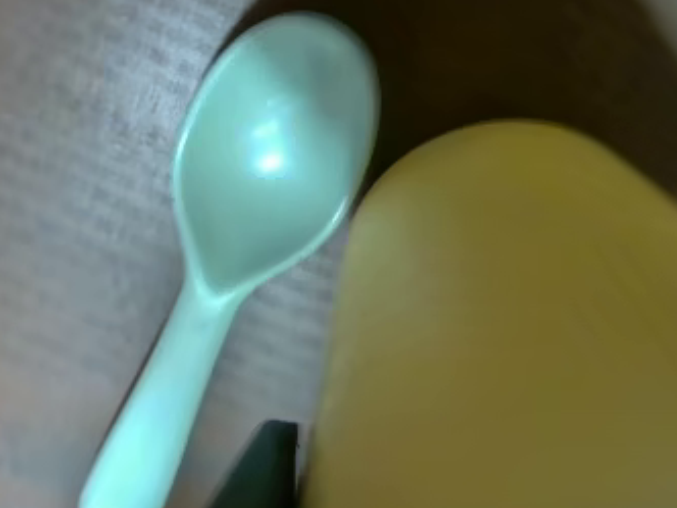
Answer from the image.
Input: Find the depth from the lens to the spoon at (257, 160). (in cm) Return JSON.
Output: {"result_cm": 11.6}
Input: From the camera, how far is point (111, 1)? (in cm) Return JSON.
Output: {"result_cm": 10.7}
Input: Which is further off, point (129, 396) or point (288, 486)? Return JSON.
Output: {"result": "point (129, 396)"}
